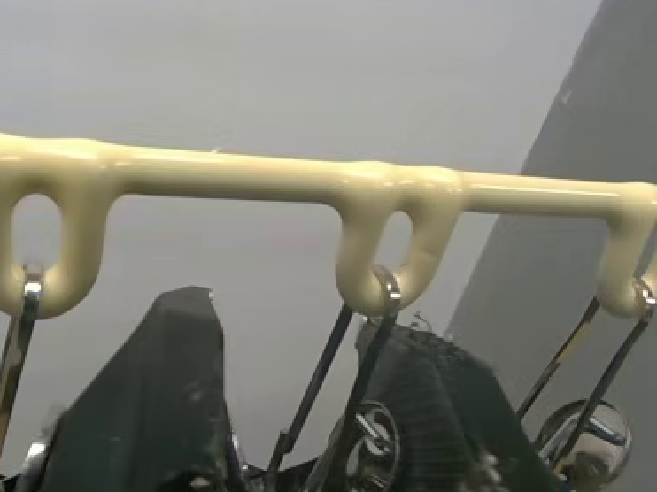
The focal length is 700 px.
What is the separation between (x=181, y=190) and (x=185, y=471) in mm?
45

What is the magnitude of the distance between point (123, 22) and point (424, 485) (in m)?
0.595

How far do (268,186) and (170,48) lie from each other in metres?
0.563

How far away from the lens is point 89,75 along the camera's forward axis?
615 millimetres

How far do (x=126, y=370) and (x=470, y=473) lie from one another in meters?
0.039

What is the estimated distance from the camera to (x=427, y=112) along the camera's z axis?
2.462ft

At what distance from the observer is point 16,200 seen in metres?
0.091

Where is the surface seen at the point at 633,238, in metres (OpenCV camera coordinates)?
(0.056, -0.001, 0.138)

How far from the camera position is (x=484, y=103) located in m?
0.770

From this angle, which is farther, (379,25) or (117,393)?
(379,25)

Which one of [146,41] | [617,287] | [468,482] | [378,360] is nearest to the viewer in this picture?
[468,482]

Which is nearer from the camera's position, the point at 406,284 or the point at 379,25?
the point at 406,284

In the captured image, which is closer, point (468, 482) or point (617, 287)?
point (468, 482)

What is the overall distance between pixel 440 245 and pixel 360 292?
0.015 meters

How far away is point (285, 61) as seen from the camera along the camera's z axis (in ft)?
2.205

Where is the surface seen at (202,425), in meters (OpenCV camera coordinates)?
(-0.013, 0.018, 0.068)

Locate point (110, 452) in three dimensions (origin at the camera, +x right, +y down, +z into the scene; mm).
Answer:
(-21, 20, 64)

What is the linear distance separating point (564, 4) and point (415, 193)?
698 millimetres

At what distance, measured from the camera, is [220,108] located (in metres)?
0.672

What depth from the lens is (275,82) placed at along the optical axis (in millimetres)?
678

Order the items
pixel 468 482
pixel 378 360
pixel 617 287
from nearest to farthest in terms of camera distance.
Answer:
1. pixel 468 482
2. pixel 378 360
3. pixel 617 287

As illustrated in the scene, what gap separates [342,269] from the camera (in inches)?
4.49

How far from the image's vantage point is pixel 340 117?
2.361 feet
